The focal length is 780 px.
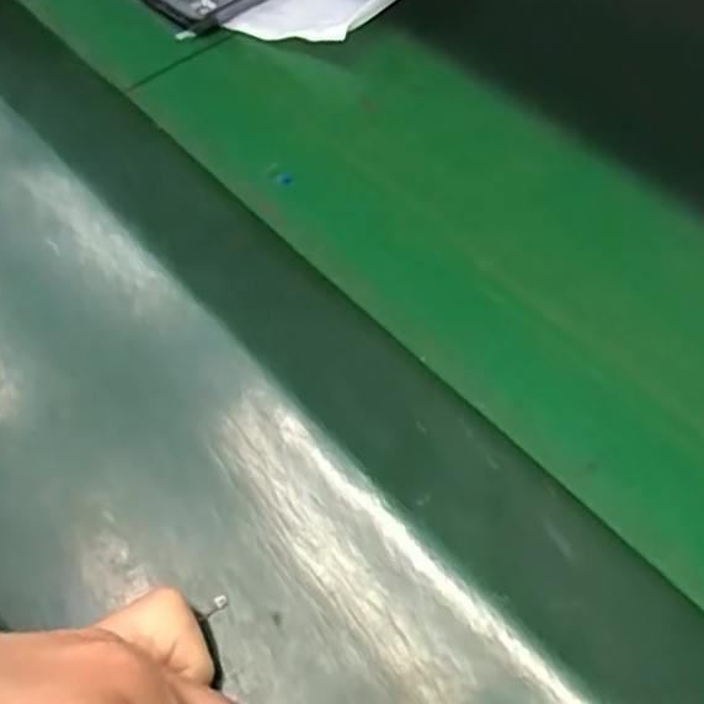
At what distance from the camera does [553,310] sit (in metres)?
0.291

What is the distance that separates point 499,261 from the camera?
0.301m

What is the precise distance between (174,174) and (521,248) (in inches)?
5.60

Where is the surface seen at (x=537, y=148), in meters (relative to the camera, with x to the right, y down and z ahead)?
(0.081, -0.090, 0.332)

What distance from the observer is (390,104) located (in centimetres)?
35.2

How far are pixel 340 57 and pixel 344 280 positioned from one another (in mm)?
136

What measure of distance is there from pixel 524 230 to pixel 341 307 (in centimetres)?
8.9

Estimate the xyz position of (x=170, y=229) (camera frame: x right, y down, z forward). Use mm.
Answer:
(-68, -47, 294)

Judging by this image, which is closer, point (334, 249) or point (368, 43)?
point (334, 249)

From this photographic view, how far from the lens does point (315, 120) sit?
344mm

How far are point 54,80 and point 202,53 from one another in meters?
0.070

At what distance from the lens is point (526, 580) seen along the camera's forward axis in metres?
0.224

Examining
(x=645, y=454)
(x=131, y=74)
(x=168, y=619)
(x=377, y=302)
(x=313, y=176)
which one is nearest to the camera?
(x=168, y=619)

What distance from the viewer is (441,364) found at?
27.5 cm

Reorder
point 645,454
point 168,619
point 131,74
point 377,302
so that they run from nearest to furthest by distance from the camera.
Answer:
point 168,619 → point 645,454 → point 377,302 → point 131,74

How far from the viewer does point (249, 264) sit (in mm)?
287

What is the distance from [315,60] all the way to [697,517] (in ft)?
0.839

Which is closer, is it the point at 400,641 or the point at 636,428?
the point at 400,641

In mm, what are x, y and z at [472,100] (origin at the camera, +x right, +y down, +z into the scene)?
(57, -119, 356)

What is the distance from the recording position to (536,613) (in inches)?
8.68

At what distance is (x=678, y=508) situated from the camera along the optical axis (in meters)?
0.246

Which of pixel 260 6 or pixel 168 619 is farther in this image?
pixel 260 6

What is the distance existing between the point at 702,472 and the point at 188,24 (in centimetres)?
30.2
